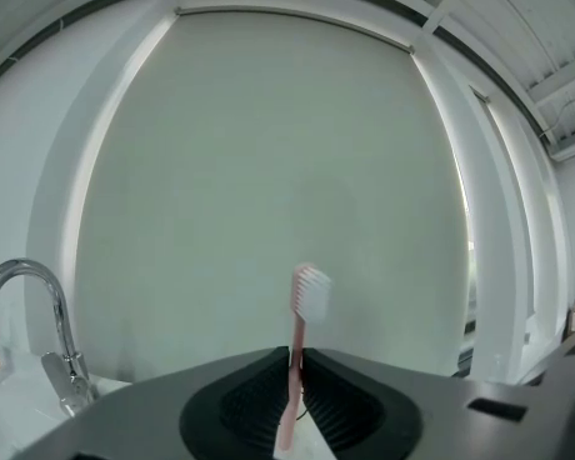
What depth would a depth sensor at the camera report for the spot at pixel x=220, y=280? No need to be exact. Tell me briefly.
Its depth is about 18 inches.

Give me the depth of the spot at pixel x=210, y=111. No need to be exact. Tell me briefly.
About 22 inches.

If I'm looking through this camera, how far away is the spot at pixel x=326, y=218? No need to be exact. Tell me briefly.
Looks like 22 inches.

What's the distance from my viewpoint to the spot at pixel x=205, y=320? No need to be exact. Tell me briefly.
Roughly 17 inches.

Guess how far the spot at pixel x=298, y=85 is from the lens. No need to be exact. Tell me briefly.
26 inches or so.

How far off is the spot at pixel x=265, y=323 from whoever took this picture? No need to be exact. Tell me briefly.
Depth: 18 inches.

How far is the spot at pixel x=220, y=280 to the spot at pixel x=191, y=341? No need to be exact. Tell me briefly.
They're about 7 inches apart.

